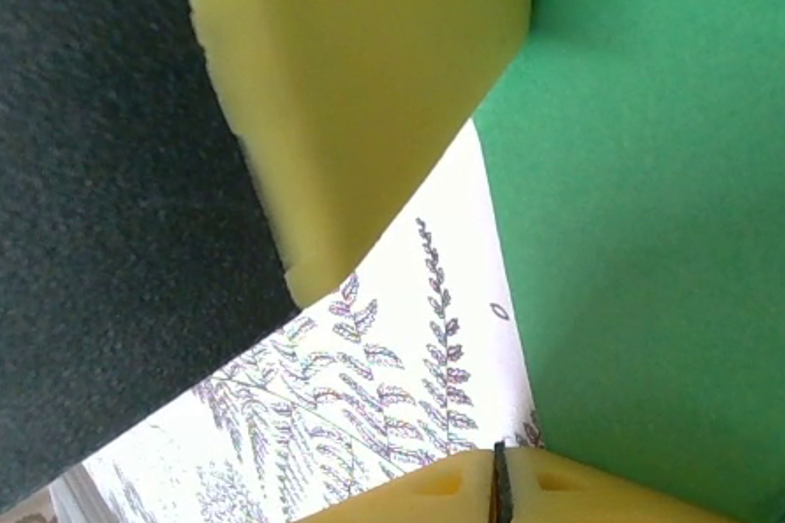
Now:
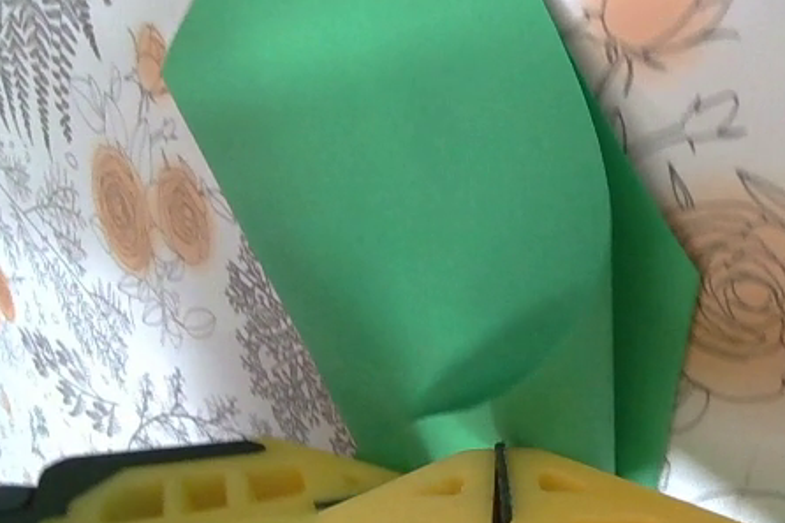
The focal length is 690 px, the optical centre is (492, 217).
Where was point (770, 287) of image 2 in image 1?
out of view
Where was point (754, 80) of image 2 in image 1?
out of view
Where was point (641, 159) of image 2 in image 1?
moved
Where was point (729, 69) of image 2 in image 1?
out of view
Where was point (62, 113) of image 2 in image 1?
out of view
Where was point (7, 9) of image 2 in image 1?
out of view
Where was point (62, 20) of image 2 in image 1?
out of view
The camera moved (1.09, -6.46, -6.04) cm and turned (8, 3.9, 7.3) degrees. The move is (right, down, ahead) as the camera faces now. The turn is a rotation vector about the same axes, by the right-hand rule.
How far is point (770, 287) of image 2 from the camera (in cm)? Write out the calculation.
Same point in image 1: out of view, so can't triangulate
Estimated depth ≈ 8.2 cm
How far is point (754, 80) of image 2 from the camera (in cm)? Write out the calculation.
Same point in image 1: out of view, so can't triangulate
Estimated depth ≈ 7.8 cm
